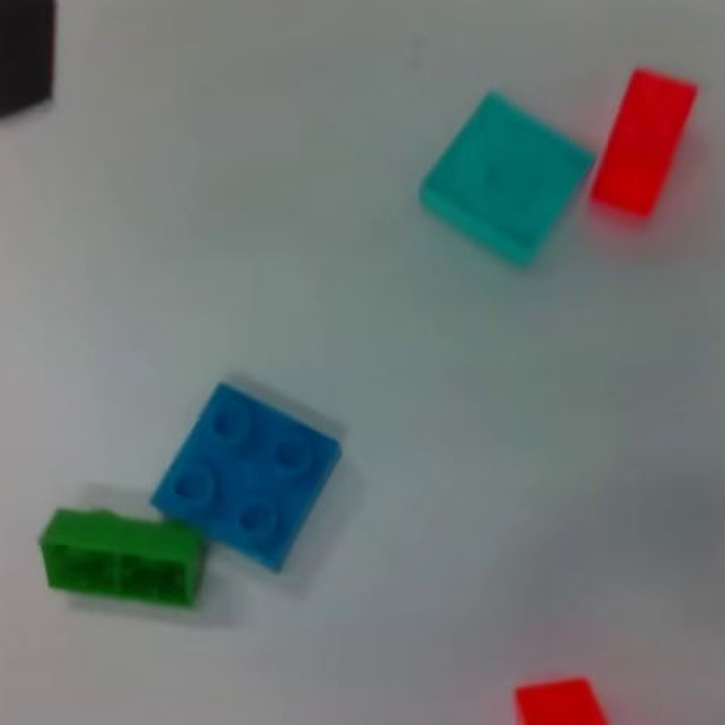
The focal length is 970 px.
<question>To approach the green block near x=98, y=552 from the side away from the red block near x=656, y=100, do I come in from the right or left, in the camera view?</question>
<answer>left</answer>
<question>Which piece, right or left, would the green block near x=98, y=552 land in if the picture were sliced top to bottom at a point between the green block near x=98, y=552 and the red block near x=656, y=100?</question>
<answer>left</answer>
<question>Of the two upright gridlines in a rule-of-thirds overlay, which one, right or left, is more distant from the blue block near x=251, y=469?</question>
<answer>right</answer>
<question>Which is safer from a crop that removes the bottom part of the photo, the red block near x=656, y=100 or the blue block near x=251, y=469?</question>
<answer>the red block</answer>
